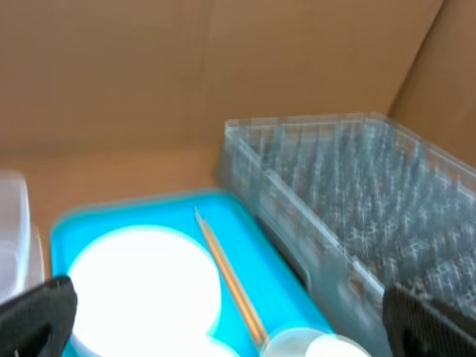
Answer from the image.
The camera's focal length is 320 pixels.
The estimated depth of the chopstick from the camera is 43.1 cm.
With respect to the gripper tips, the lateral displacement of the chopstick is 1.6 cm to the right.
